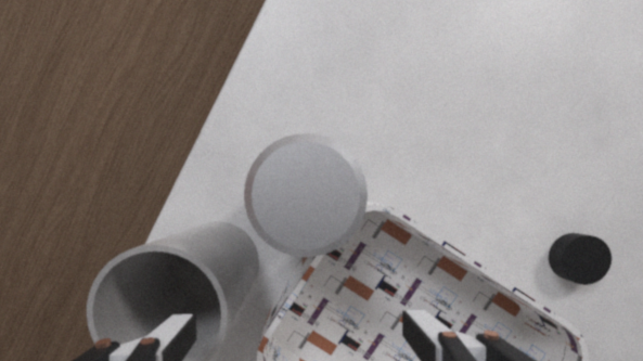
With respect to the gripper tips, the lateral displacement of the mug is 9.7 cm left.
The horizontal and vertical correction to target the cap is 22.7 cm right and 0.5 cm up.
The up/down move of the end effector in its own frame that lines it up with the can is 5.8 cm up.
